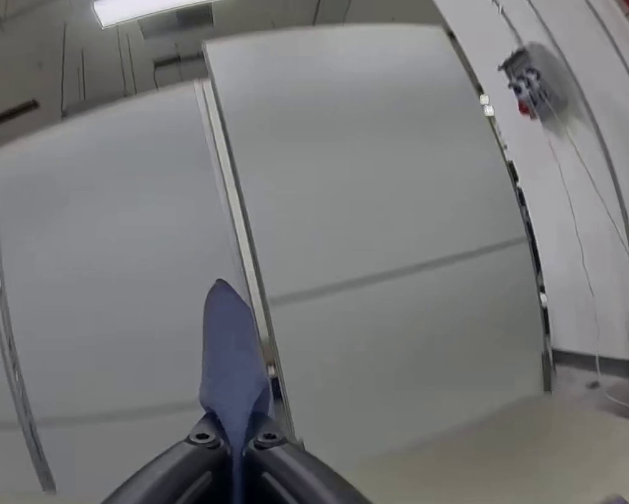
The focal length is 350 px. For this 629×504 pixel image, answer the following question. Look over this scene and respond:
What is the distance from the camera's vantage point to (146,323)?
3.686ft

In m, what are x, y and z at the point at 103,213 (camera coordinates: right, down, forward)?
(-0.769, -0.151, 1.144)

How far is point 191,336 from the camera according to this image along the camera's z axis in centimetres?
114.6

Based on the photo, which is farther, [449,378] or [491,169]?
[491,169]

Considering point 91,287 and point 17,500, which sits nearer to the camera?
point 17,500

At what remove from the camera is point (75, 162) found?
1.148m

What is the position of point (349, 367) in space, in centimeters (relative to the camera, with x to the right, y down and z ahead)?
(13.2, 40.1, 121.4)

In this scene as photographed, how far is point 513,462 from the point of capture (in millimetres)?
605

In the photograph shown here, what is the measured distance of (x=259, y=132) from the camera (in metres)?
1.272

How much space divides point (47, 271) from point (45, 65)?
5.746m

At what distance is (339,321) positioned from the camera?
1.229m

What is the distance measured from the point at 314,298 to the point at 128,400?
767 mm

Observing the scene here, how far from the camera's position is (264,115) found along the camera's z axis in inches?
50.61

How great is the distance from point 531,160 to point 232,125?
1.843m

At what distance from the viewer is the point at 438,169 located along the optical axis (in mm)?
1386

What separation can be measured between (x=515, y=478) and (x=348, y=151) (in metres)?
1.151

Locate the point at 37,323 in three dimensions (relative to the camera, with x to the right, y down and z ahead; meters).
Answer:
(-1.035, 0.266, 1.041)

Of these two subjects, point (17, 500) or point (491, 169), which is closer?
point (17, 500)

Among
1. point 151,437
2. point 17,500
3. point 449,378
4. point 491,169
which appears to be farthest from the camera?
point 491,169

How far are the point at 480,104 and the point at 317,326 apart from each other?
1.254 metres

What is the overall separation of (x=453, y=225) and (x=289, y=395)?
89.0cm

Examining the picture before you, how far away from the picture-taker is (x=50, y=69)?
14.543ft

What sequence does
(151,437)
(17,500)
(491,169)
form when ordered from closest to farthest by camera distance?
(17,500)
(151,437)
(491,169)
